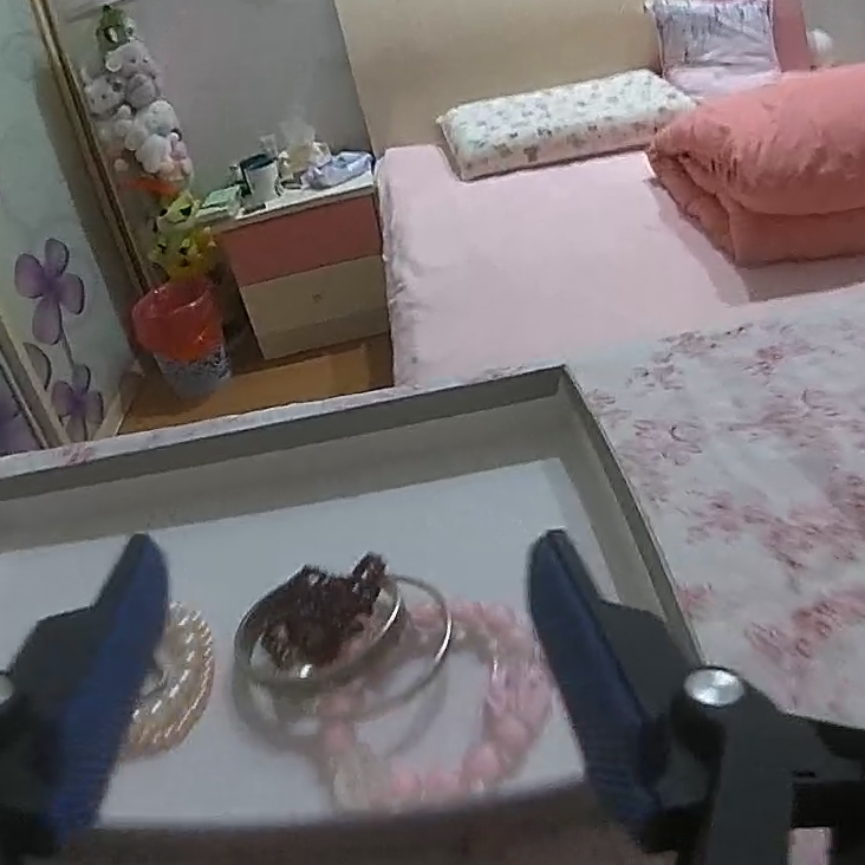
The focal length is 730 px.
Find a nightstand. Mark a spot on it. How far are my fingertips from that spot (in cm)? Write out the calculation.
Where the fingertips would meet: pixel (354, 570), depth ≈ 12.9 cm
Nightstand: pixel (303, 258), depth ≈ 202.1 cm
Forward = object depth − fingertip depth = 202.1 − 12.9 = 189.2 cm
Right of the fingertips ≈ -12.9 cm
Down from the fingertips ≈ -35.1 cm
Total distance = √(forward² + right² + down²) = √(189.2² + (-12.9)² + (-35.1)²) = 192.9 cm
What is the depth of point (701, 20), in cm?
178.2
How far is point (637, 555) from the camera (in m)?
0.24
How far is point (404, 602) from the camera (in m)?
0.28
